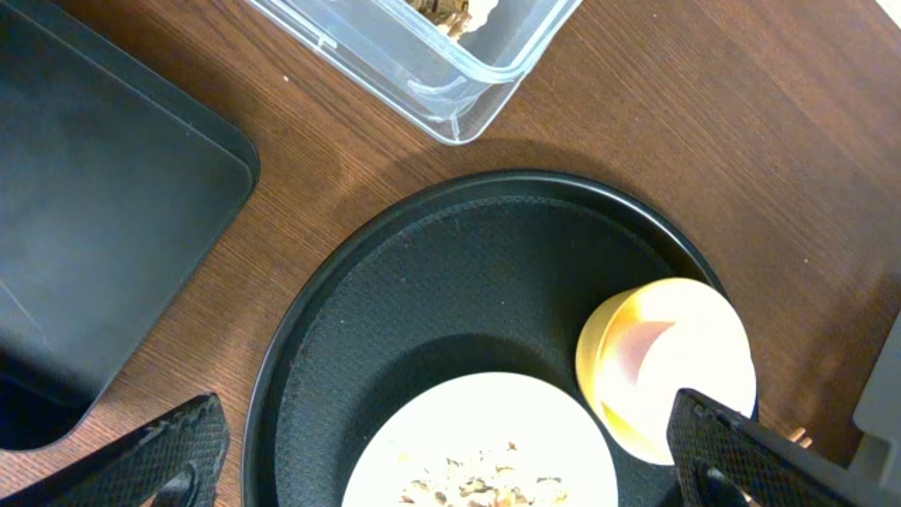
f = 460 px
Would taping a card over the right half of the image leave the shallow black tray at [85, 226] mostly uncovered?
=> Yes
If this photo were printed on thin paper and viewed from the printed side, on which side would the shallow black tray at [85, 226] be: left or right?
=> Left
